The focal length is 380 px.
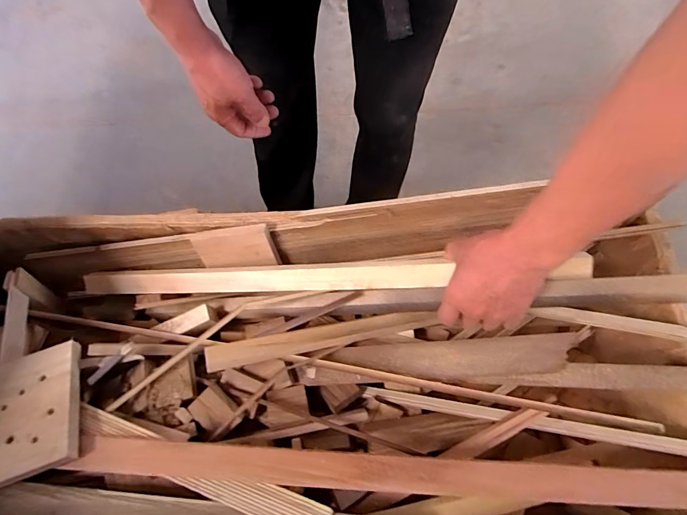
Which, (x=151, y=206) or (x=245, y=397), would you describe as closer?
(x=245, y=397)

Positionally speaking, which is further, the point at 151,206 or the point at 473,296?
the point at 151,206

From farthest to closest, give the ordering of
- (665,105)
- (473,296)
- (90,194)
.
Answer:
(90,194), (473,296), (665,105)

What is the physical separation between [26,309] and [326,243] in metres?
0.434

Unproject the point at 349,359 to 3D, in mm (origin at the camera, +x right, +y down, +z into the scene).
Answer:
(7, 135, 496)

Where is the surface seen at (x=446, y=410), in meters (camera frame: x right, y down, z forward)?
(0.141, 0.210, 0.517)

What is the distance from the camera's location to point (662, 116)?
0.241 meters

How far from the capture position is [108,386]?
501 millimetres

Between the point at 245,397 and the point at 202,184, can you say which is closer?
the point at 245,397

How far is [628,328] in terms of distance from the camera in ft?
1.507

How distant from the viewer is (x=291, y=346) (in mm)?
486

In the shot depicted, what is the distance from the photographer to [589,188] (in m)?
0.287

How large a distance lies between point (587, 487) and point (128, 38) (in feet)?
5.424

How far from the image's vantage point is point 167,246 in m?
0.553

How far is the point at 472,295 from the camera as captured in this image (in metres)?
0.397

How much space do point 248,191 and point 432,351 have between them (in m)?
0.860

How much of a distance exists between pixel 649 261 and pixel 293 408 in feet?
1.722

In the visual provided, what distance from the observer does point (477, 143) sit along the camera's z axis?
115.5 cm

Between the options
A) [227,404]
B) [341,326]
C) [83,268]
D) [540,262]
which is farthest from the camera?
[83,268]

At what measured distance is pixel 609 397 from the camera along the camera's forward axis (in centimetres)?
59.5

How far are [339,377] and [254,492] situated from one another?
159 millimetres

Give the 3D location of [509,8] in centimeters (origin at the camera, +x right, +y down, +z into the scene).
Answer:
(62.9, -94.5, 142.8)

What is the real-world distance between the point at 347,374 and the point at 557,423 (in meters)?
0.264
